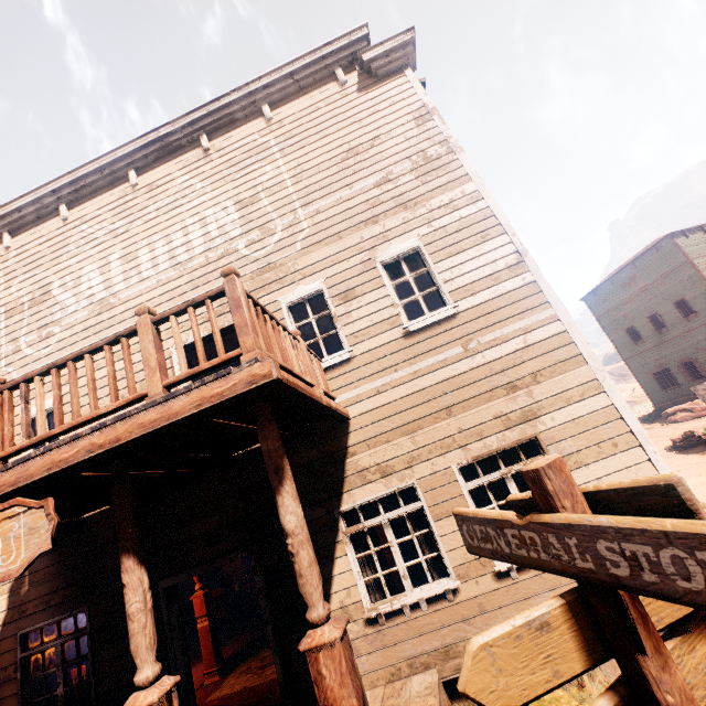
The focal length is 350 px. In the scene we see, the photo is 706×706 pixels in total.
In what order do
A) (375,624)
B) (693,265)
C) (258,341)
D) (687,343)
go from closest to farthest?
(258,341) → (375,624) → (693,265) → (687,343)

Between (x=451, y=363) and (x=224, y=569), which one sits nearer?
(x=451, y=363)

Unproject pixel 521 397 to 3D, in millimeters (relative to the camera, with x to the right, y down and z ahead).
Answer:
(2666, 708, 5594)

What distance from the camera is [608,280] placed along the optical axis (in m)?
28.2

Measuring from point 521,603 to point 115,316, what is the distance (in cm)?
908

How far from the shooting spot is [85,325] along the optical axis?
777 cm

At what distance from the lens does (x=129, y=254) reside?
320 inches

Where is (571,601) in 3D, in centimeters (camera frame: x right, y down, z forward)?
(98, 111, 158)

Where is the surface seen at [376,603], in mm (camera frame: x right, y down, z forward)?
(352, 3724, 5238)

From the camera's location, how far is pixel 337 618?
2996mm

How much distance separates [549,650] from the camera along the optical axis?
1510mm

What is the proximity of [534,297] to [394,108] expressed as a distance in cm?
522

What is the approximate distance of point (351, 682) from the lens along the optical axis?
2709 mm

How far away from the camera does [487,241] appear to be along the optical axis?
646cm

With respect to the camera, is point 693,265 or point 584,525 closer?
point 584,525

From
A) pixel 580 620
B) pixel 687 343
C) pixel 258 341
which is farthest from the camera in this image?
pixel 687 343

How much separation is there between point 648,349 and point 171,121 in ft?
108

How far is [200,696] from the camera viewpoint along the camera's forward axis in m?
6.95

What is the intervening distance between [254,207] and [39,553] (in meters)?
6.85

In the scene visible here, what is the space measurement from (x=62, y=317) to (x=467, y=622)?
985 cm

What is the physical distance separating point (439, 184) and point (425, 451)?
5108mm

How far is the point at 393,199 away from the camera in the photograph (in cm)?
711

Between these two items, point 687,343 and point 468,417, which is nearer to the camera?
point 468,417
